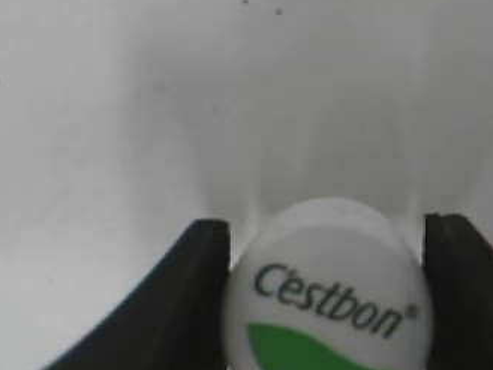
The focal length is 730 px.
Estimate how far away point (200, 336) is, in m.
0.096
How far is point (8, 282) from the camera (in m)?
0.131
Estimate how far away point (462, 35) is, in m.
0.120
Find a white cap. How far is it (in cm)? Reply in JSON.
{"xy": [325, 315], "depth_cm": 10.8}
